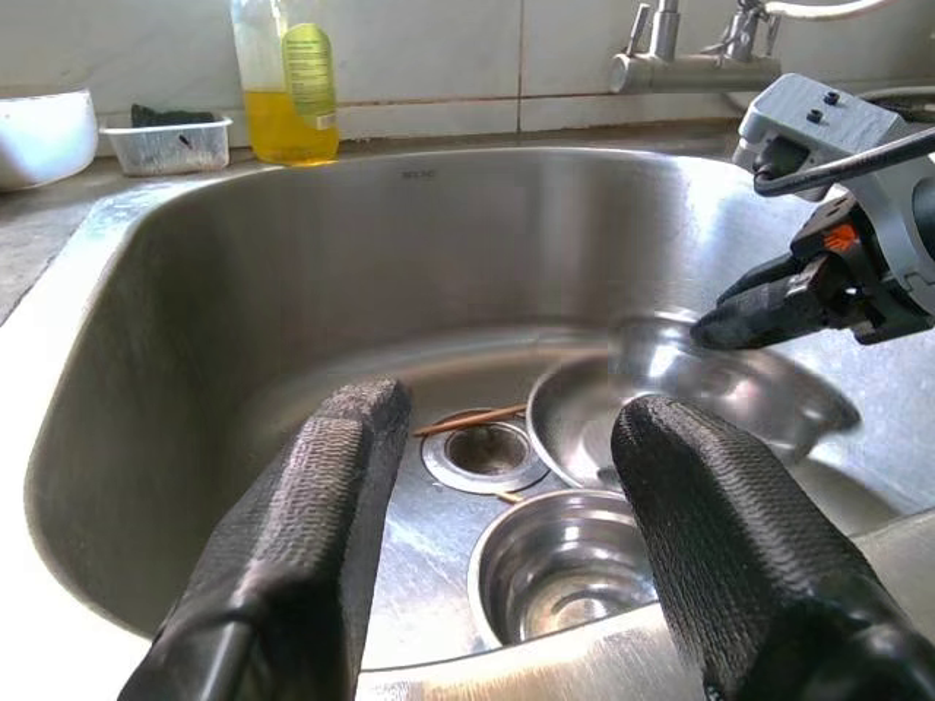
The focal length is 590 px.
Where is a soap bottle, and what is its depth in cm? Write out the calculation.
Location: (284, 47)
Edge pixels: (241, 85), (332, 76)
Apparent size = √((332 − 241)² + (85 − 76)²) = 91 px
Actual size ≈ 7.0 cm
Depth = focal length × actual size ÷ apparent size = 590 × 7.0 ÷ 91 = 45.4 cm
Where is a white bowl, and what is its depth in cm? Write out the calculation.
Location: (47, 127)
Edge pixels: (48, 92), (48, 181)
Apparent size = 181 − 92 = 89 px
Actual size ≈ 5.6 cm
Depth = focal length × actual size ÷ apparent size = 590 × 5.6 ÷ 89 = 37.1 cm
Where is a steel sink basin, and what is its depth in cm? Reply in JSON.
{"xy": [462, 270], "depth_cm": 56.0}
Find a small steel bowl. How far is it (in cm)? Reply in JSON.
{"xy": [560, 562], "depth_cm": 33.9}
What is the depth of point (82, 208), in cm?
35.5
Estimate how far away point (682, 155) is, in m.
0.513
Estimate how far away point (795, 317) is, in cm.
24.9
